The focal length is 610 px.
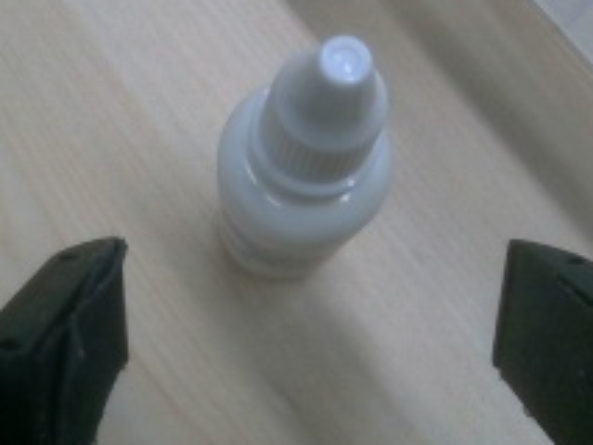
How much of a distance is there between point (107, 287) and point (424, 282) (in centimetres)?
9.0

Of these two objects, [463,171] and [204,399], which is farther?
[463,171]

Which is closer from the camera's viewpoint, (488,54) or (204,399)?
(204,399)

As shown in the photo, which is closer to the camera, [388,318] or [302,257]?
[302,257]

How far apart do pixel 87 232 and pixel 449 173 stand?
9.2 centimetres

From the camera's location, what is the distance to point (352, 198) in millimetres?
98

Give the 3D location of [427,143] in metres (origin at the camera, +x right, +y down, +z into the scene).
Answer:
(0.034, -0.021, 0.161)

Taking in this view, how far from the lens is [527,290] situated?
0.307ft

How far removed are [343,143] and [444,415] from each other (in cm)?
9.1

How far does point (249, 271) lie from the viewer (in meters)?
0.144

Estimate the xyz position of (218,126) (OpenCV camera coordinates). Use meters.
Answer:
(-0.020, -0.024, 0.154)

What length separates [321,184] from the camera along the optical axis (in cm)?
9.1

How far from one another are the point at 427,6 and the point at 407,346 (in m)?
0.092

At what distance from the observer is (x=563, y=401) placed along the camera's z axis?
8.5 centimetres

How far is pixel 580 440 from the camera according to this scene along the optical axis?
81 mm

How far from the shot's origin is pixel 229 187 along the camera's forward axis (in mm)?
102

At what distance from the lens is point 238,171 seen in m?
0.099

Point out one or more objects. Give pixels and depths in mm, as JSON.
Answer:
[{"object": "small white dropper bottle", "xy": [307, 162], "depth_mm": 86}]
